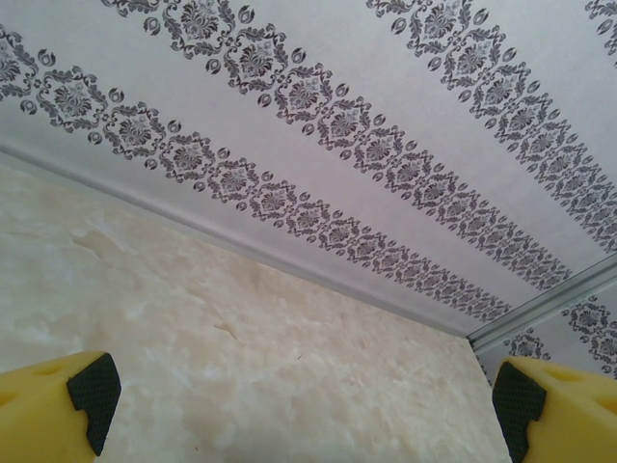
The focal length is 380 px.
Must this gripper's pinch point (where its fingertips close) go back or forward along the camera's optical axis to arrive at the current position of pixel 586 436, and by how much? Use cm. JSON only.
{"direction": "back", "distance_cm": 2.9}

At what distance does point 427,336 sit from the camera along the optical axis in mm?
694

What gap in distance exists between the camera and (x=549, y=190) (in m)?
0.56

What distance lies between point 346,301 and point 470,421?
0.943 feet

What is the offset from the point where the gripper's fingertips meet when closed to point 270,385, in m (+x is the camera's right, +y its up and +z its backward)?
(-0.034, -0.123, -0.302)

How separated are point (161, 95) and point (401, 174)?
0.30 m

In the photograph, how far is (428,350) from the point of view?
66.2 cm

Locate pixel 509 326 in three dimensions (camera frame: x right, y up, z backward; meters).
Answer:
(0.450, -0.199, -0.816)

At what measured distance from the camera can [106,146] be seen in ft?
1.30

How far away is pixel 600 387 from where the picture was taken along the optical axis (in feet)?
0.24

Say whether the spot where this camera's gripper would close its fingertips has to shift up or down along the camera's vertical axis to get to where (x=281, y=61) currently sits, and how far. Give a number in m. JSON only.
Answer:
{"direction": "up", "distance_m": 0.201}

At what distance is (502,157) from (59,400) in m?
0.55

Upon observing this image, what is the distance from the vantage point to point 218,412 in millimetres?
338

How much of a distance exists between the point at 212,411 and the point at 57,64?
0.34 m

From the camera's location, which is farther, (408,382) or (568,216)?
(568,216)

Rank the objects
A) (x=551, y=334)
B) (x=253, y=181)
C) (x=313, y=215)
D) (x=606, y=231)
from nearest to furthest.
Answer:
1. (x=253, y=181)
2. (x=313, y=215)
3. (x=606, y=231)
4. (x=551, y=334)

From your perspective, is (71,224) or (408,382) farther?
(408,382)

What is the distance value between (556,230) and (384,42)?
0.47m

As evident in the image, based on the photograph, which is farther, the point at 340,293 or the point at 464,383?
the point at 464,383

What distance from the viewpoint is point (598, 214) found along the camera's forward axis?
24.45 inches

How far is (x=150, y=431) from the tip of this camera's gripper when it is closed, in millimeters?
260

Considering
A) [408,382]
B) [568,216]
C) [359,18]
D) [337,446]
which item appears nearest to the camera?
[359,18]

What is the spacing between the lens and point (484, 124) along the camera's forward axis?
45.6cm

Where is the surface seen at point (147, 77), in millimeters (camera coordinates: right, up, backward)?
(-145, 148, -354)

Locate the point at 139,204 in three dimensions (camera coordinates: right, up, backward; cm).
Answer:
(-19.3, 3.5, -44.8)

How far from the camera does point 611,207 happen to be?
614 mm

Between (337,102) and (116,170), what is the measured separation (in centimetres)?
25.5
